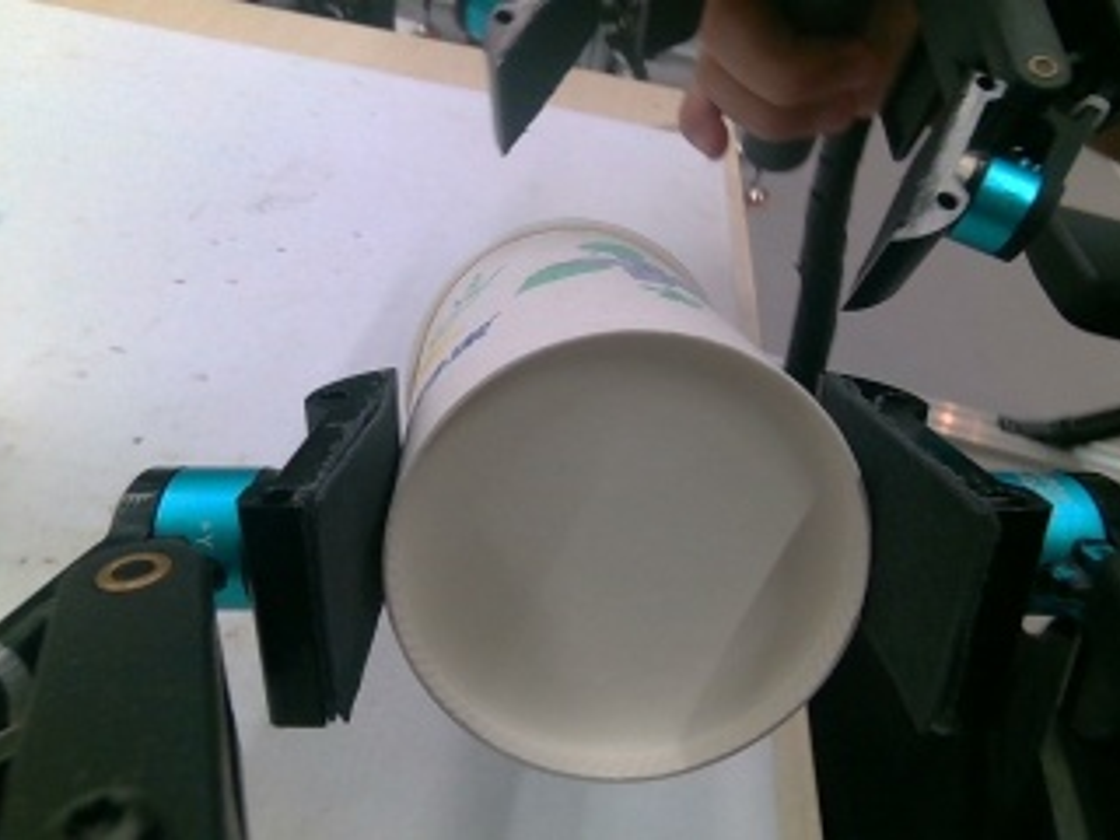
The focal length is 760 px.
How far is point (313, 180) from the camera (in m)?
0.358
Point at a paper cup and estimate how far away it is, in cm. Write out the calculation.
Pixel: (628, 530)
Opposite edges: (428, 691), (762, 357)
Span in the image = √((762 − 428)² + (691 − 357)²) = 472 px
Actual span ≈ 5.2 cm
Distance = focal length × actual span ÷ span in the image = 760 × 5.2 ÷ 472 = 8.4 cm
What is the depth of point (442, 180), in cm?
37.4
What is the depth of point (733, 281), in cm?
35.4
